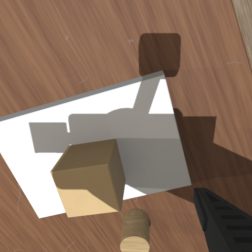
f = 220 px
| the block at (90, 178) camera depth (cm) | 17.7 |
